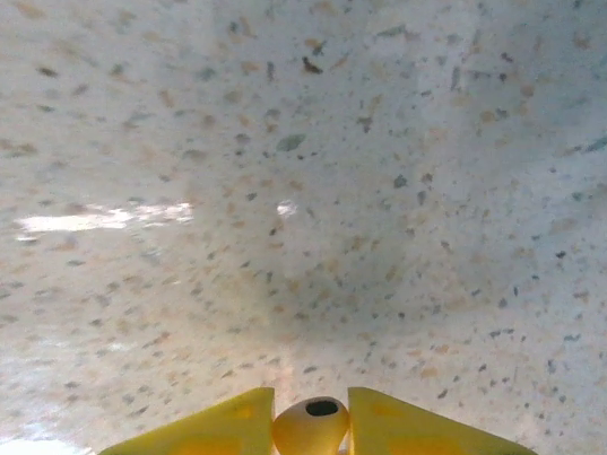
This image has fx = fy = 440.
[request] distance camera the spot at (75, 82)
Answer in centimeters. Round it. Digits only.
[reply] 7
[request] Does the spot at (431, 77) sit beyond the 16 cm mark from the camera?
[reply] no
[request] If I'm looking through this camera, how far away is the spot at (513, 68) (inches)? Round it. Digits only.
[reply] 3
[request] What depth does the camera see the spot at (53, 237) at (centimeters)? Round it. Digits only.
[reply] 8
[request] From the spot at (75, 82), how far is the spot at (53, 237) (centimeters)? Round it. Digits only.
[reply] 3
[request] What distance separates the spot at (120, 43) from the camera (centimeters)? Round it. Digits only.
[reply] 7
